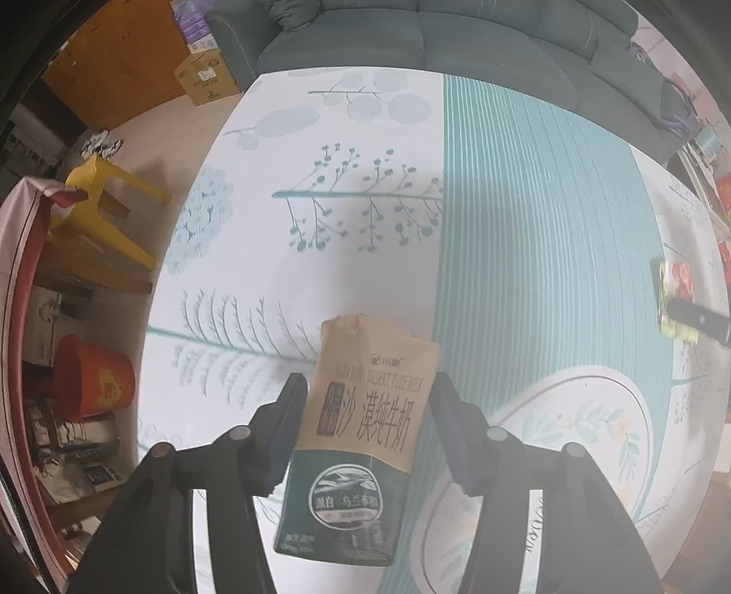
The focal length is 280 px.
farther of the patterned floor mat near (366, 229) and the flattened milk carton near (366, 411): The patterned floor mat
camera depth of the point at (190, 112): 109.4 centimetres
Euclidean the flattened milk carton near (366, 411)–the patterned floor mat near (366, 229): 10.1 centimetres
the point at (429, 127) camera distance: 16.6 centimetres
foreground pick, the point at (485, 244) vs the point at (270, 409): The point at (270, 409)
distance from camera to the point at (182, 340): 14.5 centimetres
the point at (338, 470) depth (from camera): 7.6 centimetres
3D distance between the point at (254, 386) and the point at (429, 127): 20.1 centimetres
